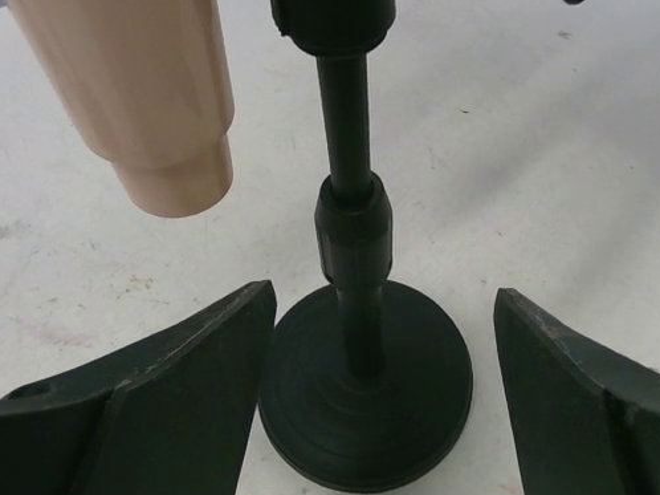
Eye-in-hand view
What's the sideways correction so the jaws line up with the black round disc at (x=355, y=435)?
left 1.5 centimeters
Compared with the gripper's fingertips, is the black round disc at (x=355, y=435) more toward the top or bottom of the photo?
bottom
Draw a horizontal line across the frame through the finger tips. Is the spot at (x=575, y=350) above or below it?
below
